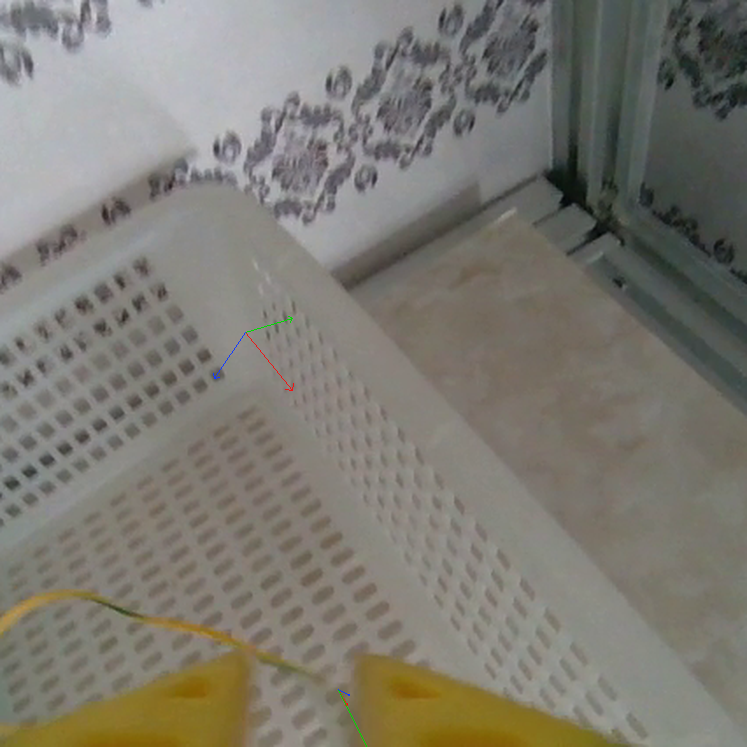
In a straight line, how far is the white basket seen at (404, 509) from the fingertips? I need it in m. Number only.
0.165

